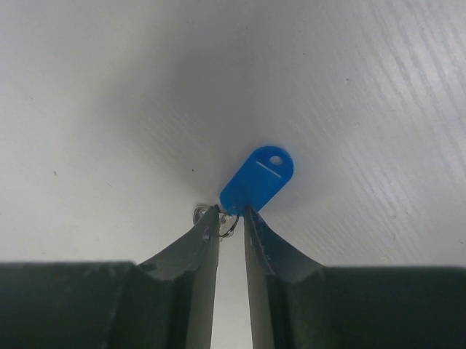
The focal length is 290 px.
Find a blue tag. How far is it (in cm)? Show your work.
Location: (267, 169)
Endpoints: (241, 166), (272, 196)
Size in pixels = √((272 − 241)² + (196 − 166)²) = 43 px
Physical size ≈ 2.1 cm
Distance from the camera = focal length × physical size ÷ size in pixels = 290 × 2.1 ÷ 43 = 14.2 cm
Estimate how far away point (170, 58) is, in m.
0.115
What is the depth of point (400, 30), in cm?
9.2
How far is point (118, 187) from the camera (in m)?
0.165
